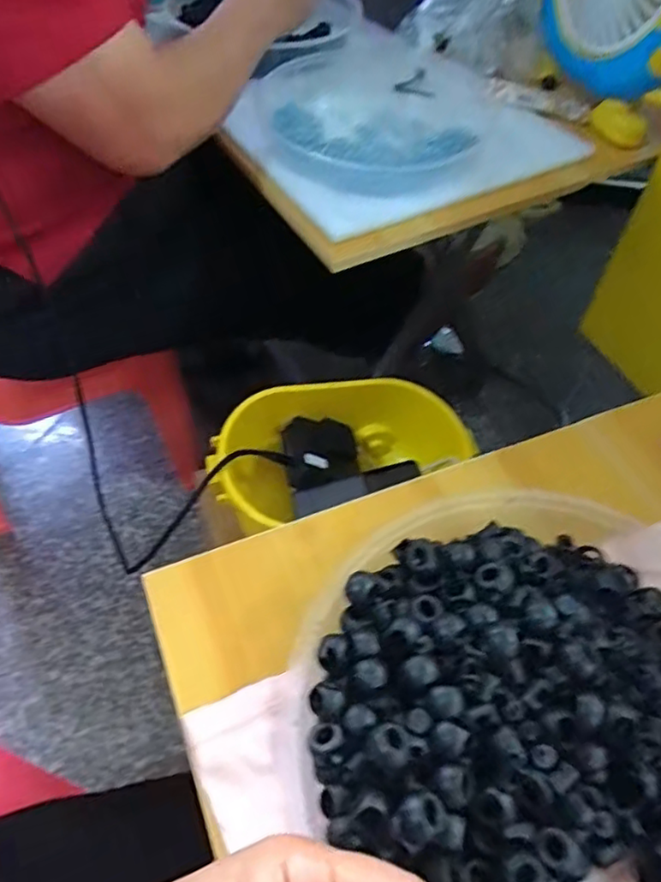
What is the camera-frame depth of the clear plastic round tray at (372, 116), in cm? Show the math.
Edges: (266, 122), (479, 140)
Real size parallel to the image plane ≈ 23.0 cm
Size in pixels = √((479 − 266)² + (140 − 122)²) = 214 px
Focal length ≈ 610 px
Distance = focal length × real size / size in pixels = 610 × 23.0 / 214 = 65.6 cm
